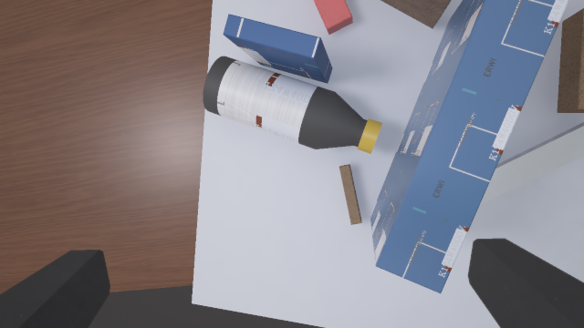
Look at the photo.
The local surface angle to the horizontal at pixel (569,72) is 90°.
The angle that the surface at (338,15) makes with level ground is 0°.
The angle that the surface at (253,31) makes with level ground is 0°.
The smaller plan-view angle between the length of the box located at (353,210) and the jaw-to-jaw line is 79°.
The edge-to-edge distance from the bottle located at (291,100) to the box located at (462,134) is 2 cm.
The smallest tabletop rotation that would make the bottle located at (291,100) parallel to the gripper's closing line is 21°.
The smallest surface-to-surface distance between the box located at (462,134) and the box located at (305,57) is 9 cm.
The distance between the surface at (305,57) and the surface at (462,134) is 12 cm.
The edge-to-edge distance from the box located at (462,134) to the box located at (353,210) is 1 cm.
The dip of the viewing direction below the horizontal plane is 79°.
